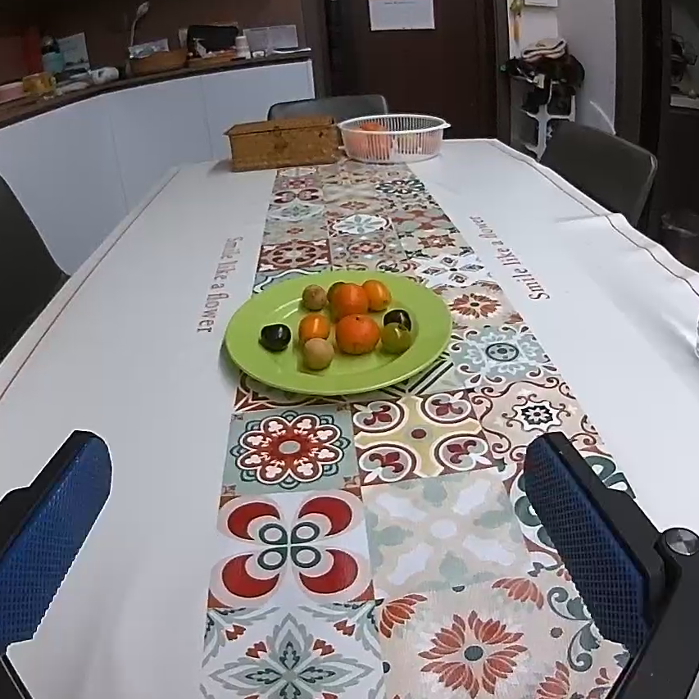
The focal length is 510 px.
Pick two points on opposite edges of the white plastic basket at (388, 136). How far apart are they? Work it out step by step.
Real size ≈ 23.4 cm
Edge pixels: (342, 138), (442, 138)
Apparent size = 442 − 342 = 100 px
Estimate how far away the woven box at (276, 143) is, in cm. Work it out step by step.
Real size ≈ 25.0 cm
Edge pixels: (231, 148), (337, 138)
Apparent size = √((337 − 231)² + (148 − 138)²) = 106 px
Depth = focal length × real size ÷ apparent size = 510 × 25.0 ÷ 106 = 120.3 cm
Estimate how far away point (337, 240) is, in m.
0.734
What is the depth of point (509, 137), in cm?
234.9
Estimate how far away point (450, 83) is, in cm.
240.2
